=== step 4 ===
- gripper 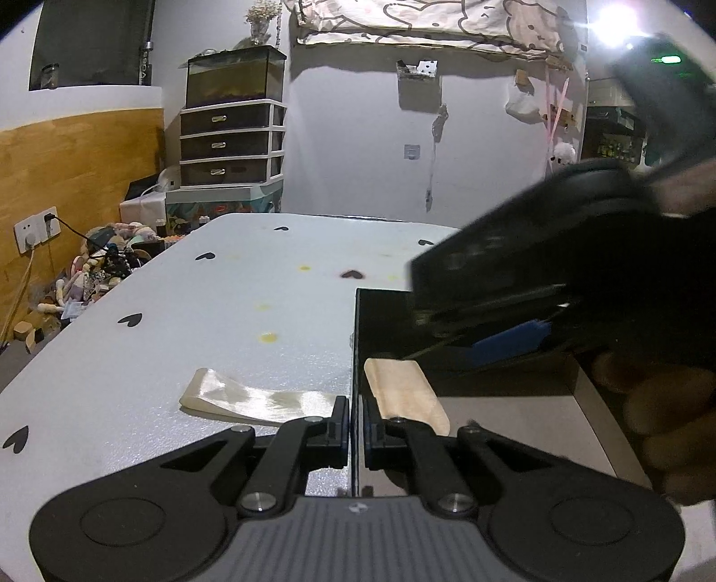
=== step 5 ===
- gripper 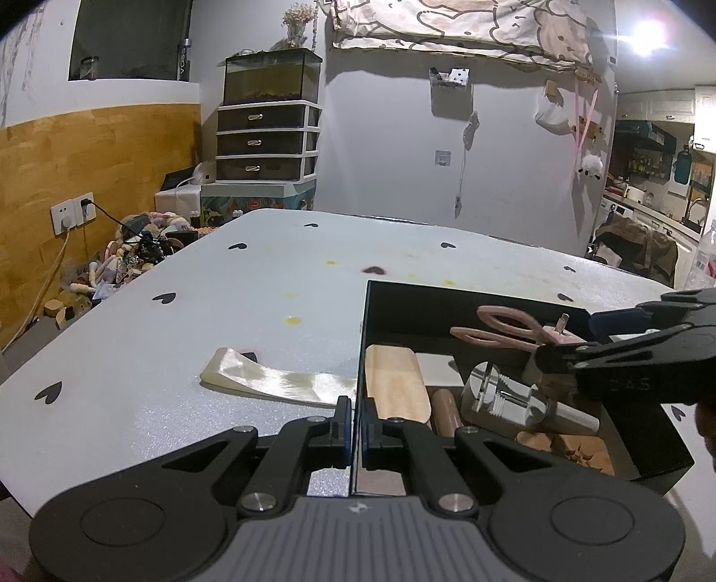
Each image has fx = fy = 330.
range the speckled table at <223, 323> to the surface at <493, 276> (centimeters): 37.6
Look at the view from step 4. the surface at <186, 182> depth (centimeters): 94.4
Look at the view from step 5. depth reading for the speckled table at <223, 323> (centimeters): 29.8
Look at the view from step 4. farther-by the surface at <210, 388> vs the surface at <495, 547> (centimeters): 16.4
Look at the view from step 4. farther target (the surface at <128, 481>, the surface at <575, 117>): surface at <575, 117>
